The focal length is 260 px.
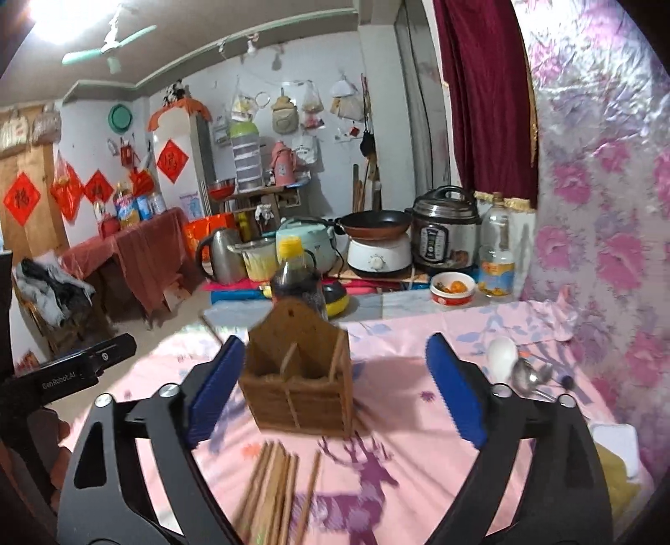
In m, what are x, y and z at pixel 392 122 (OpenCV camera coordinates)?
(0.480, -1.215, 1.881)

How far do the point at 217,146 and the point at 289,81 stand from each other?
0.956 meters

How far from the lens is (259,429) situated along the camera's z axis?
0.331m

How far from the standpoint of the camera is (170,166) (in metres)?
1.984

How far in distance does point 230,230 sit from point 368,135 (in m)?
1.628

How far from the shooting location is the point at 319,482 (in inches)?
9.48

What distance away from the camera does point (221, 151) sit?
87.99 inches

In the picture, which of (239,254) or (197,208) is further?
(197,208)

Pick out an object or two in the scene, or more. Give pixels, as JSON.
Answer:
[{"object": "wooden holder", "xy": [300, 377]}, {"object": "chopsticks", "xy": [277, 486]}]

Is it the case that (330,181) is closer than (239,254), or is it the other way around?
(239,254)

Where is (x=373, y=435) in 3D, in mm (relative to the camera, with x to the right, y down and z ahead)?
(54, 236, 305)

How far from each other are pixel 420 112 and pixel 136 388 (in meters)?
2.429

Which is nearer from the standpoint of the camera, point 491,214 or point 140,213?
point 491,214

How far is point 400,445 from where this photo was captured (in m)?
0.282

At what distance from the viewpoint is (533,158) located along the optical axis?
427mm

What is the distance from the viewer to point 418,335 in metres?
0.518

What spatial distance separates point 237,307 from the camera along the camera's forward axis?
82.5 centimetres

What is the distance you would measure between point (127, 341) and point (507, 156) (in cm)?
89.0
